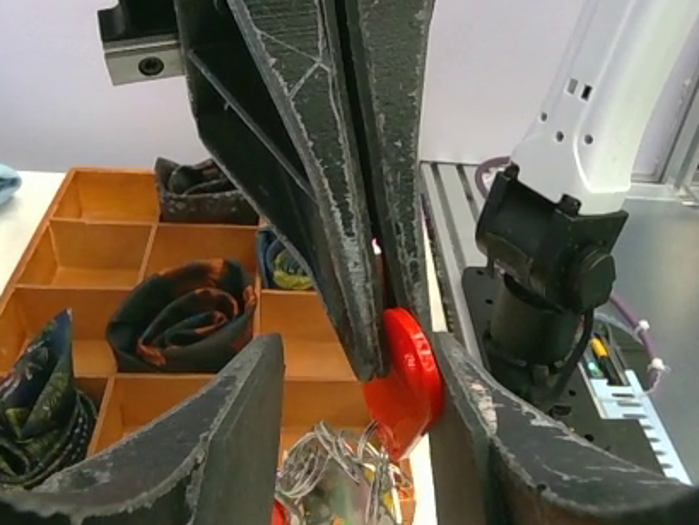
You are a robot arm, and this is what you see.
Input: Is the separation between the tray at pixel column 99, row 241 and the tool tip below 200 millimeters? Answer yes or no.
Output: No.
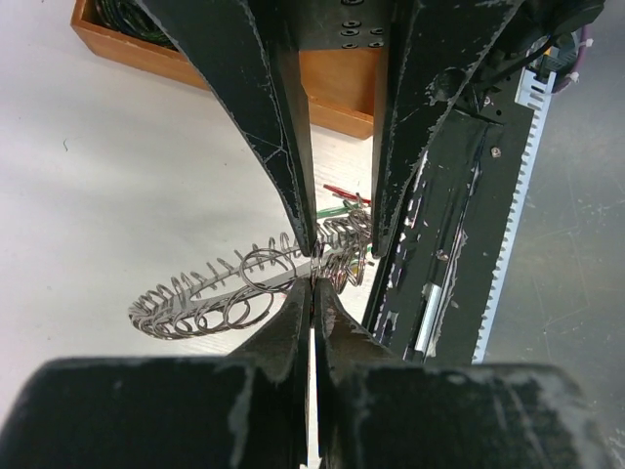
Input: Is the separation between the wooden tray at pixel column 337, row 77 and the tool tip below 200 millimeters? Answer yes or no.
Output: No.
